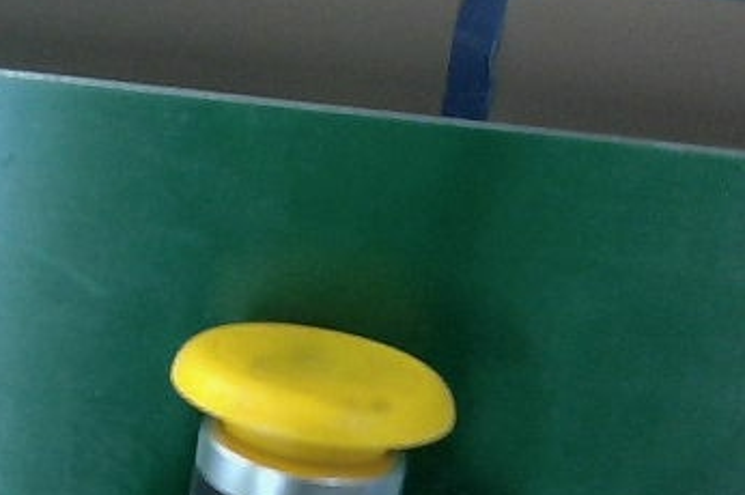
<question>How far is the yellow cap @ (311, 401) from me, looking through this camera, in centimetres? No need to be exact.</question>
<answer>14 centimetres.</answer>
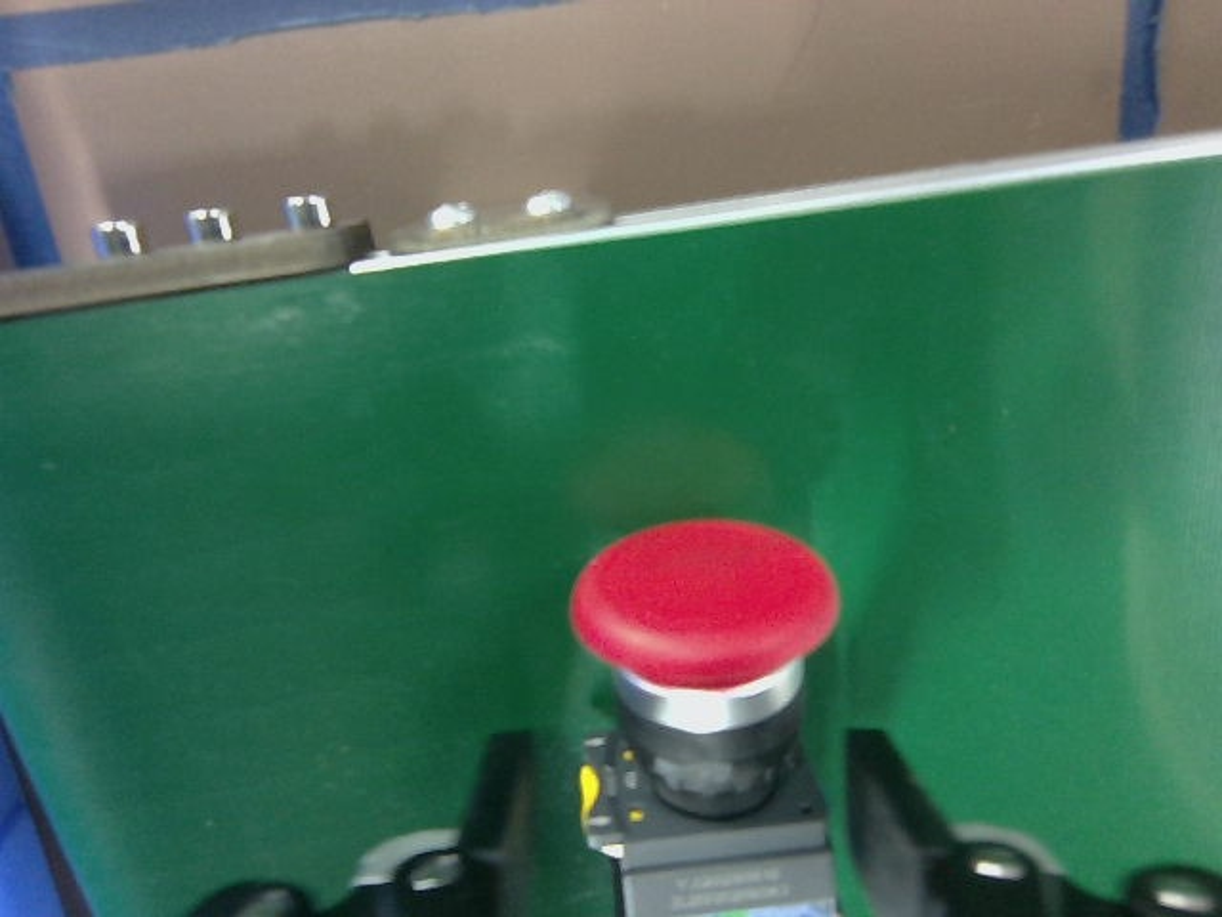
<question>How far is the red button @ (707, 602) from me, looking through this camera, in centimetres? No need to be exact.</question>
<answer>13 centimetres.</answer>
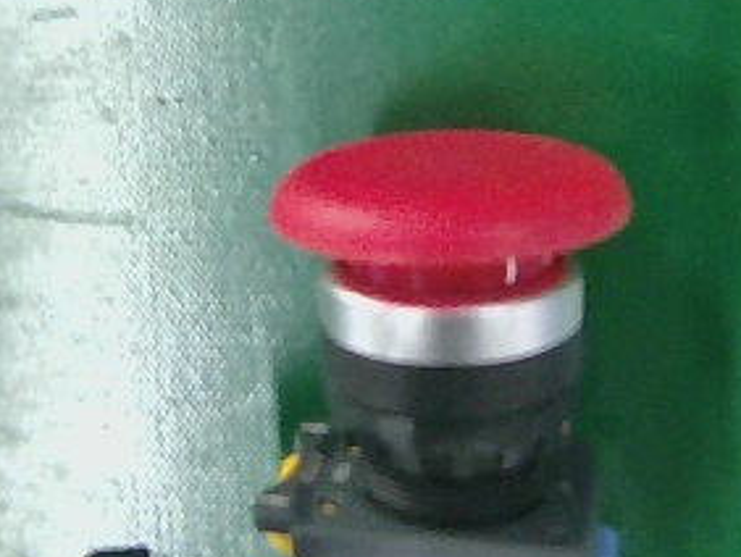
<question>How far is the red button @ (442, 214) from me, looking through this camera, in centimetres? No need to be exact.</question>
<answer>13 centimetres.</answer>
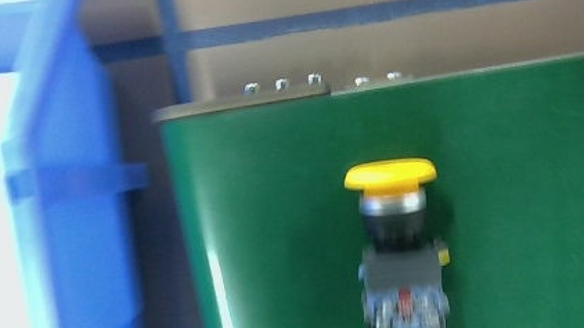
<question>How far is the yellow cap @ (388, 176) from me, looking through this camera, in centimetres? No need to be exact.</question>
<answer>28 centimetres.</answer>
